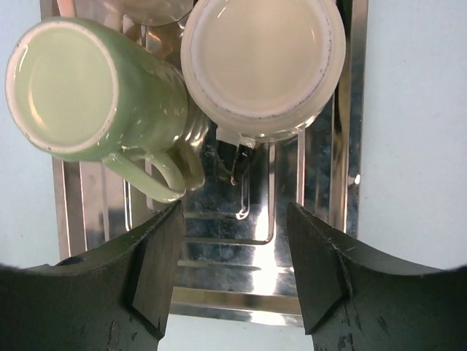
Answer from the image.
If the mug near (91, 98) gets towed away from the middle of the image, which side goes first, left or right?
left
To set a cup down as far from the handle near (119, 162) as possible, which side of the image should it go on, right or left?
right
